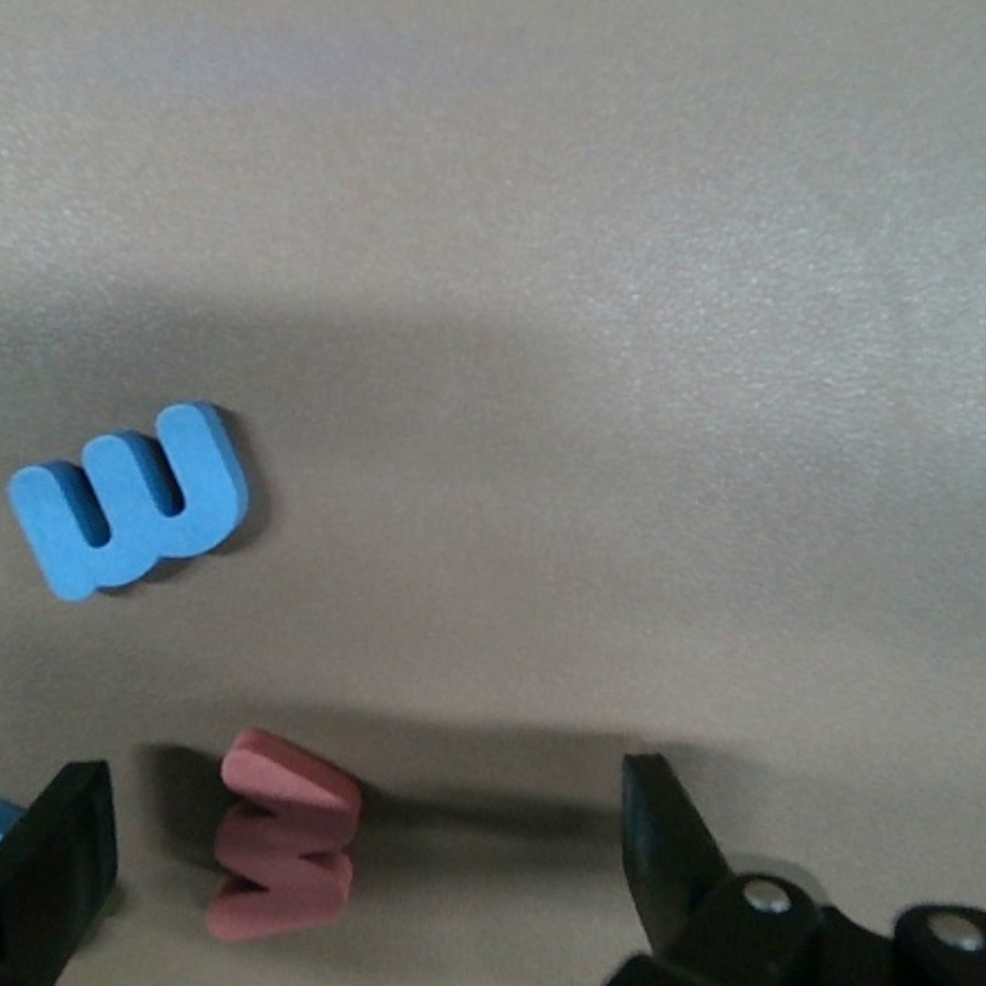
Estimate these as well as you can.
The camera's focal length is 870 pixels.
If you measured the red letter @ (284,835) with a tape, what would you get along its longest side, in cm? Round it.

about 3 centimetres

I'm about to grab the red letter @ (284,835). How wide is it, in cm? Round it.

about 2 centimetres

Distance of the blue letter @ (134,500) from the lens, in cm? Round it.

about 14 centimetres

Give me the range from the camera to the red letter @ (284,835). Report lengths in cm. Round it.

about 15 centimetres

